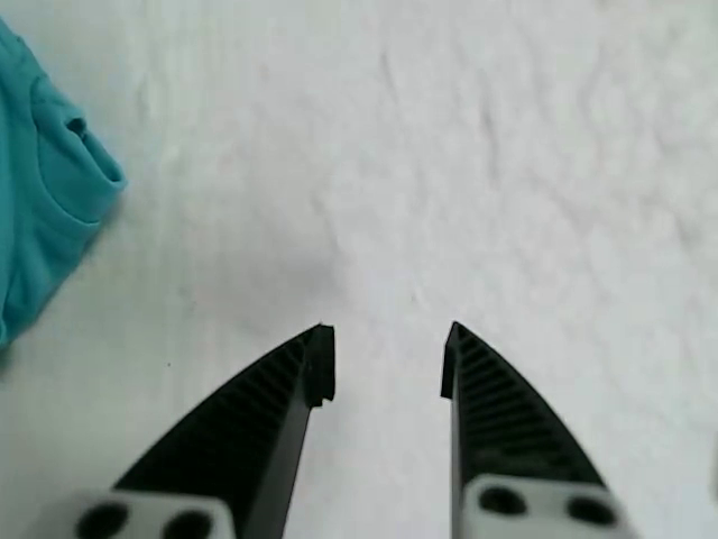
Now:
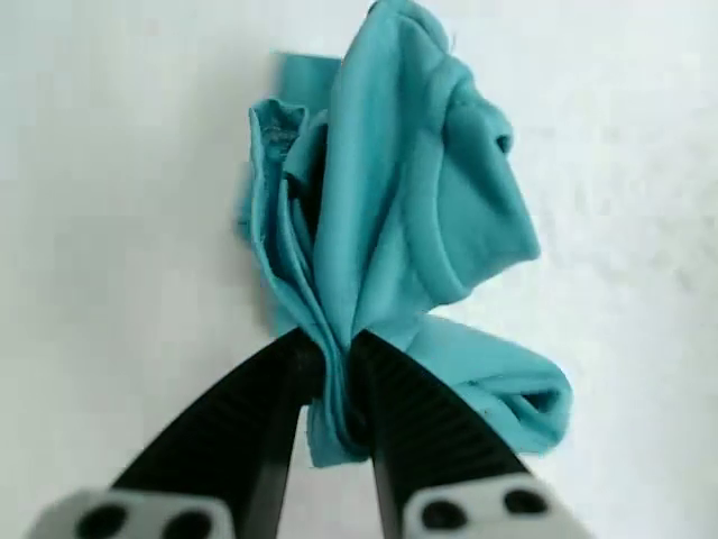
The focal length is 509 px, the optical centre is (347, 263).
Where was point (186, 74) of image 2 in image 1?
out of view
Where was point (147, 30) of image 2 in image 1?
out of view
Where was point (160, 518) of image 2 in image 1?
on the gripper
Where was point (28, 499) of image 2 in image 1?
out of view
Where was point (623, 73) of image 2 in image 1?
out of view
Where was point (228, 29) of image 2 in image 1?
out of view
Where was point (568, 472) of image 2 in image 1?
hidden
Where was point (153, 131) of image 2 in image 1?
out of view
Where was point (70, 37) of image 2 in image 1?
out of view
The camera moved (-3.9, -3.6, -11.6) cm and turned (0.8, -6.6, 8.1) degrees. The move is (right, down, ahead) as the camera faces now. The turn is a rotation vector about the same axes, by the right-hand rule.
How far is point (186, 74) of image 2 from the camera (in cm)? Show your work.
In image 1: out of view, so can't triangulate
Depth ≈ 30.4 cm
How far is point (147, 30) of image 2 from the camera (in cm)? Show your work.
In image 1: out of view, so can't triangulate
Depth ≈ 30.5 cm
